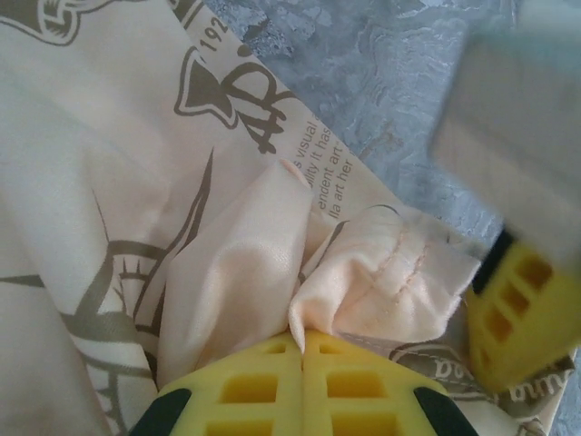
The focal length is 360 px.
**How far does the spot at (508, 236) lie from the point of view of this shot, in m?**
It's roughly 0.107 m from the lens.

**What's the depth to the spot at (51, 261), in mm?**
It's roughly 78 mm from the lens.

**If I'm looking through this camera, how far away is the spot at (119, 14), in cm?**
Looks like 11.0 cm.

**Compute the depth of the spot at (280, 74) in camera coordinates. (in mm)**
It's roughly 154 mm from the lens.

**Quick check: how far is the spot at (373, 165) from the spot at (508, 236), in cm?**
That's roughly 7.2 cm.

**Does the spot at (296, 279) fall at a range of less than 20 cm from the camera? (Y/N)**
Y

